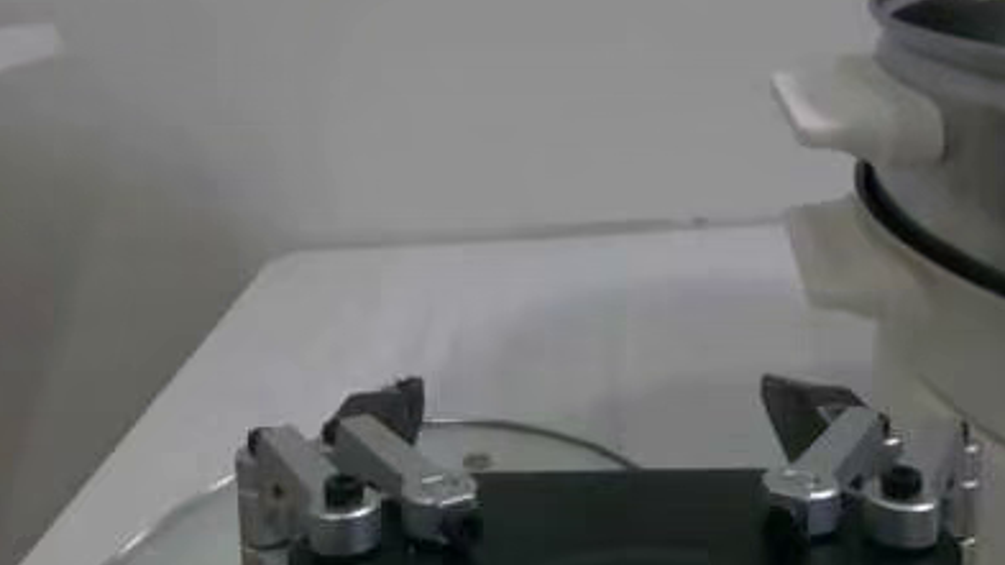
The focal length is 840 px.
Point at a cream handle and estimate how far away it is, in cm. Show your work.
Location: (855, 113)
Opposite edges: (783, 109), (937, 109)
Size in pixels = 937 - 783 = 154 px
Physical size ≈ 4.9 cm
Depth = focal length · physical size / size in pixels = 840 · 4.9 / 154 = 26.7 cm
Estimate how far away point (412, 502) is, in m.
0.157
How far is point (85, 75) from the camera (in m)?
0.663
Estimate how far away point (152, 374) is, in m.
0.765
